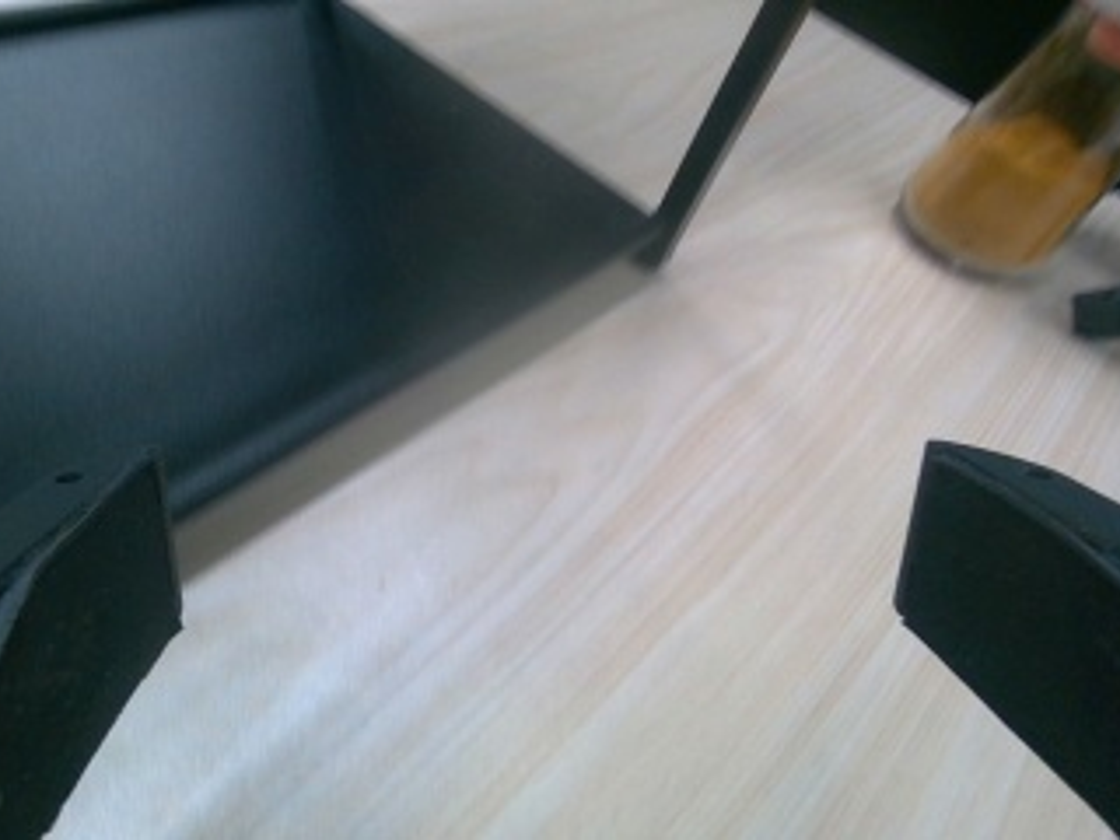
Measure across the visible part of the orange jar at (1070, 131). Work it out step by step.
Actual size ~ 5.2 cm
Opposite edges: (1009, 74), (1119, 177)
Size in pixels = sqrt((1119 - 1009)**2 + (177 - 74)**2) = 151 px
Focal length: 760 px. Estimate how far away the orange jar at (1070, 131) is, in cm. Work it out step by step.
Depth = focal length * actual size / size in pixels = 760 * 5.2 / 151 = 26.2 cm
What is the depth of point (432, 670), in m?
0.159
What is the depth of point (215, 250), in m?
0.207
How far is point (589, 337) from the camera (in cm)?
23.1
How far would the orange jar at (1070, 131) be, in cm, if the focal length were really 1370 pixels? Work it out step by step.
Depth = focal length * actual size / size in pixels = 1370 * 5.2 / 151 = 47.2 cm
